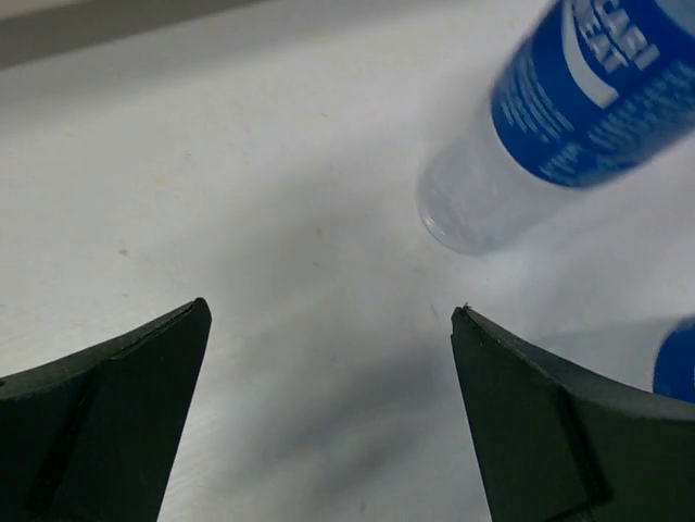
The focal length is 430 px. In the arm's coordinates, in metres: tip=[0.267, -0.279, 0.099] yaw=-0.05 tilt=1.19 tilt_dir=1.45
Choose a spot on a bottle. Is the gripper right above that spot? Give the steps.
Bottle: pixel (594, 92)
Spot straight below the gripper: (306, 342)
Offset right in the image ~ 0.069 m
Offset up in the image ~ 0.059 m
Image right, in the arm's axes = (cos(yaw), sin(yaw)) = (cos(-0.05), sin(-0.05)) = (0.999, -0.050)
Image up, in the arm's axes = (-sin(yaw), cos(yaw)) = (0.050, 0.999)
Move = offset right * image right + offset up * image up = 0.069 * (0.999, -0.050) + 0.059 * (0.050, 0.999) = (0.072, 0.055) m
Goal = tip + move = (0.267, -0.279) + (0.072, 0.055) = (0.339, -0.224) m
Distance to move = sqrt(0.072**2 + 0.055**2) = 0.091 m
Lined up (within 0.02 m)? 0.091 >= 0.02, so no
